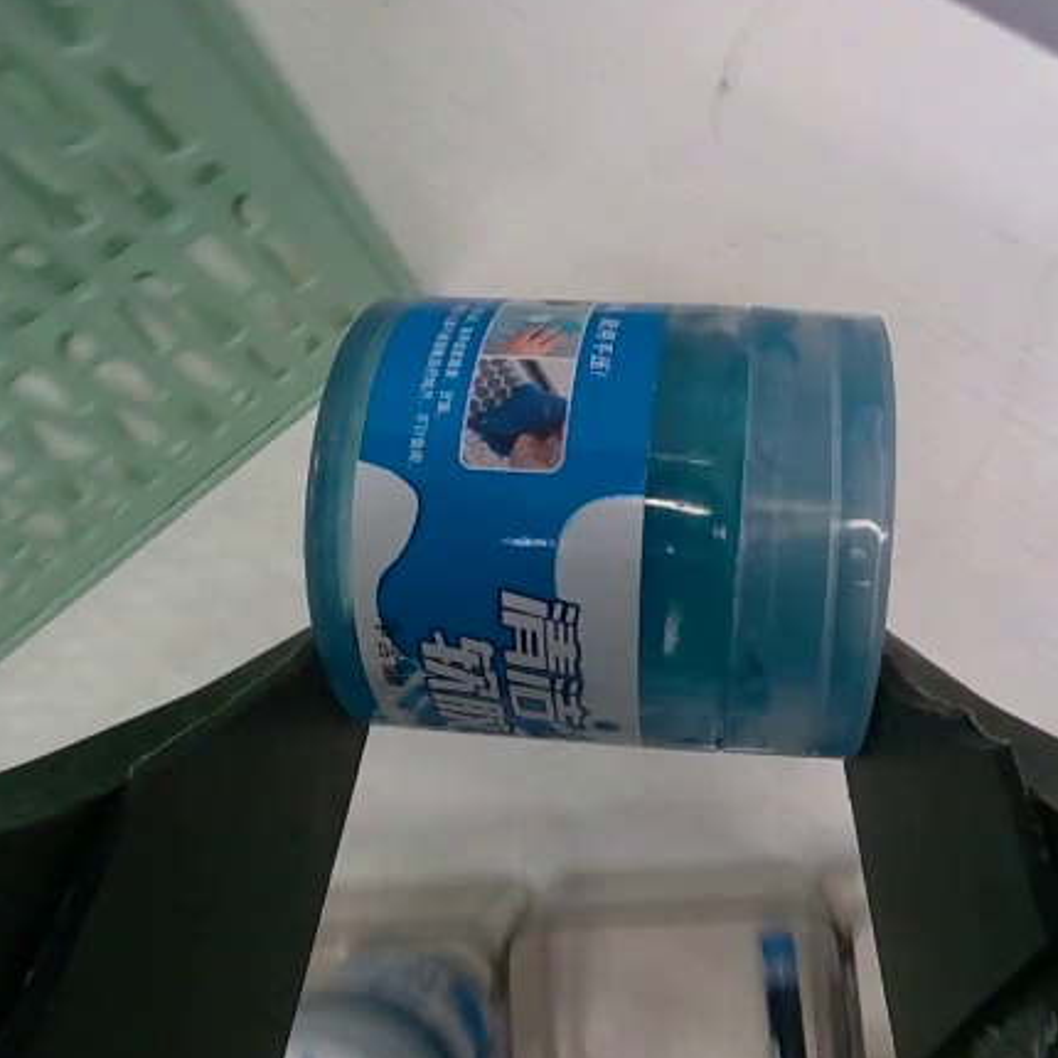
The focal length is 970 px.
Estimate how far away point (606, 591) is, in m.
0.11
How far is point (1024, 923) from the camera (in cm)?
7.8
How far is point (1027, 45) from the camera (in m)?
0.31
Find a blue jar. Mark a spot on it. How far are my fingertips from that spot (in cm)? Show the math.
Where the fingertips would meet: pixel (604, 641), depth ≈ 14.9 cm
Blue jar: pixel (599, 520), depth ≈ 11.1 cm
Ahead = object depth - fingertip depth = 11.1 - 14.9 = -3.8 cm
Right of the fingertips ≈ 0.1 cm
Down from the fingertips ≈ -1.8 cm
Distance = √(ahead² + right² + down²) = √((-3.8)² + 0.1² + (-1.8)²) = 4.2 cm
